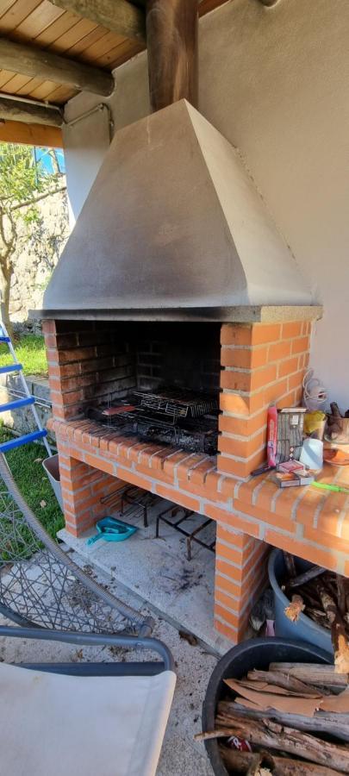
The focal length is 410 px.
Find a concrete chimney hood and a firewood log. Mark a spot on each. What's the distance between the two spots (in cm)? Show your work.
Concrete chimney hood: pixel (173, 231), depth: about 153.2 cm
Firewood log: pixel (283, 682), depth: about 133.2 cm
Difference across the image: about 158.0 cm
Depth difference = 153.2 - 133.2 = 20.0 cm
Total distance = sqrt(difference across the image^2 + depth difference^2) = sqrt(158.0^2 + 20.0^2) = 159.3 cm
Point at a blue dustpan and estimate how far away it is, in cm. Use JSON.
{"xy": [112, 530], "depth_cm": 218.0}
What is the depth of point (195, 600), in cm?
177.5
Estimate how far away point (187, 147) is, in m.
1.582
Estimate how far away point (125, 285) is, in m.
1.609
